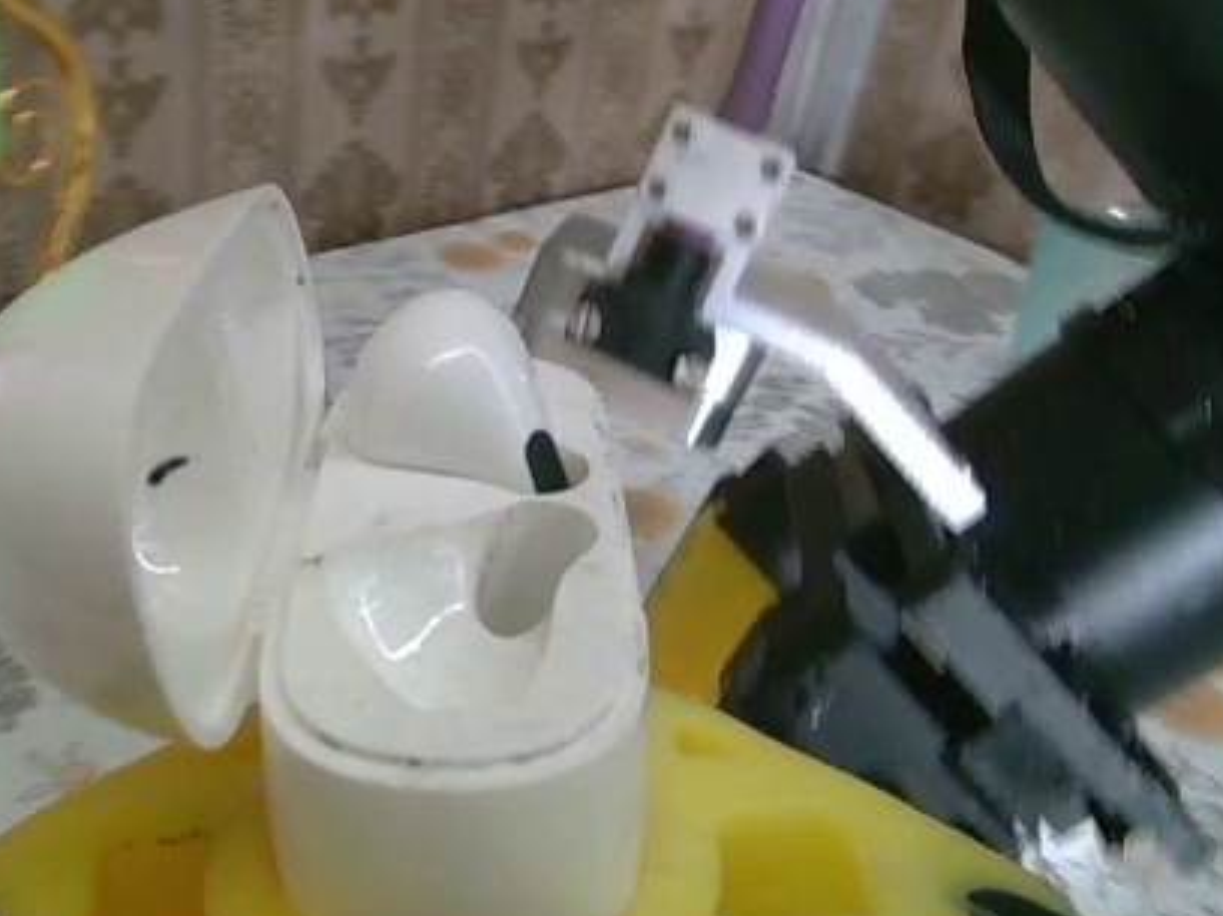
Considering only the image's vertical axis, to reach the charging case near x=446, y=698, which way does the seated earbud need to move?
down
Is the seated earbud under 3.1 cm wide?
yes
